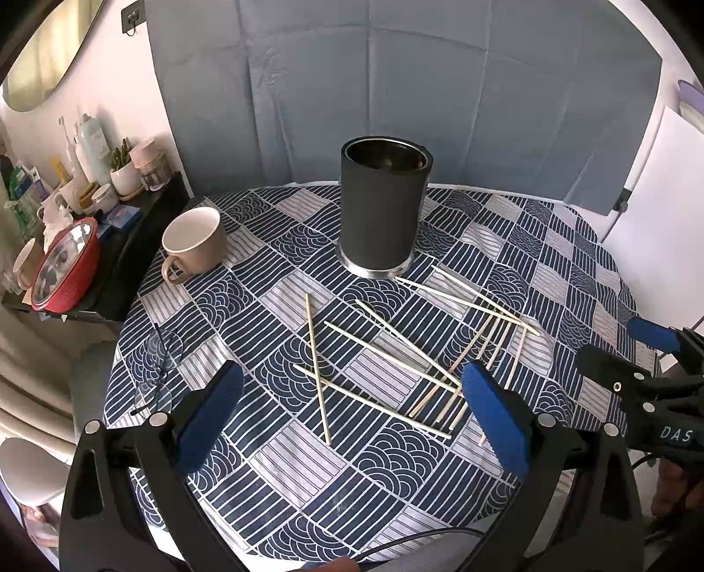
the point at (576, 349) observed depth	303 mm
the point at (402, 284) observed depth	373 mm
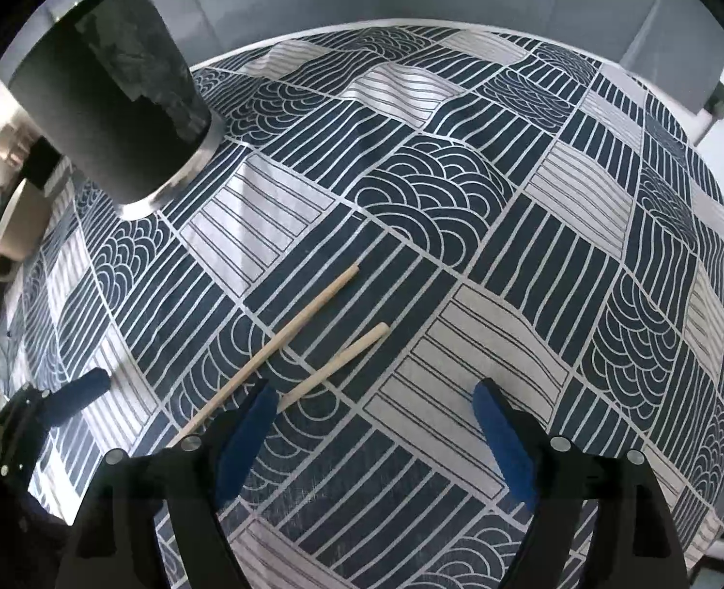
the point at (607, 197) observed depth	141 mm
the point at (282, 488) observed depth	109 mm
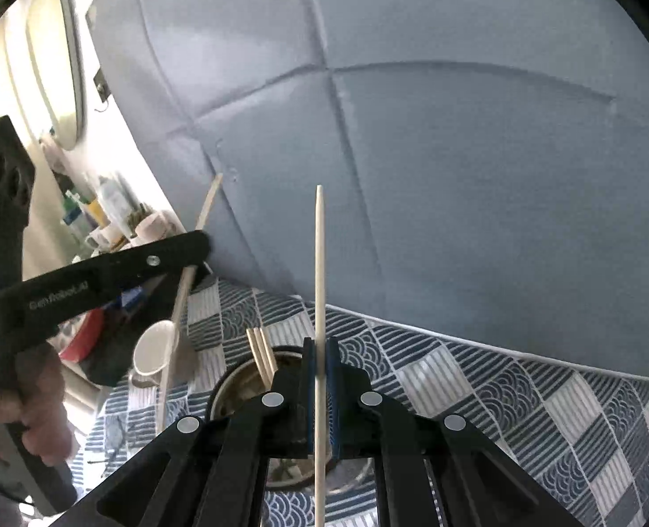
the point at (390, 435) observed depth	62 mm
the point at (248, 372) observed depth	190 mm
